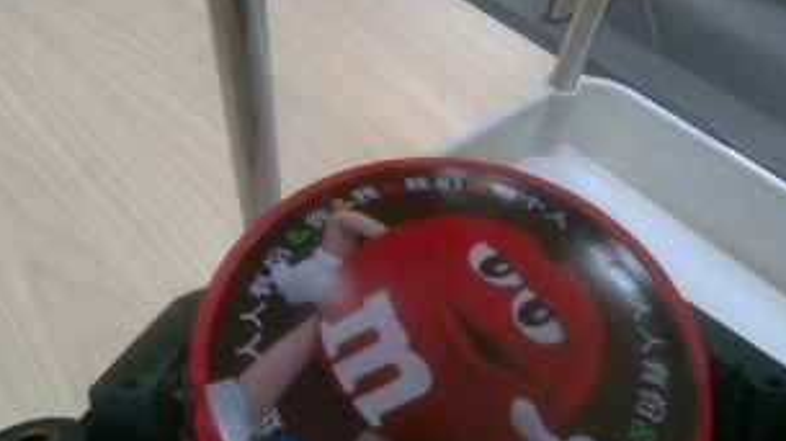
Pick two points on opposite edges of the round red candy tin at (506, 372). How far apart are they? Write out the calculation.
Real size ≈ 6.7 cm
Endpoints: (189, 372), (704, 372)
Apparent size = 704 − 189 = 515 px
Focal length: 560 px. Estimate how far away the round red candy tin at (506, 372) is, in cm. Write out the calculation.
Depth = focal length × real size / apparent size = 560 × 6.7 / 515 = 7.3 cm
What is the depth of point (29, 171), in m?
0.297
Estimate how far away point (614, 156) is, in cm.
26.0
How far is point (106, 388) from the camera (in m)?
0.067
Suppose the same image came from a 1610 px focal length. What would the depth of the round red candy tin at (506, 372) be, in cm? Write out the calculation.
Depth = focal length × real size / apparent size = 1610 × 6.7 / 515 = 20.9 cm
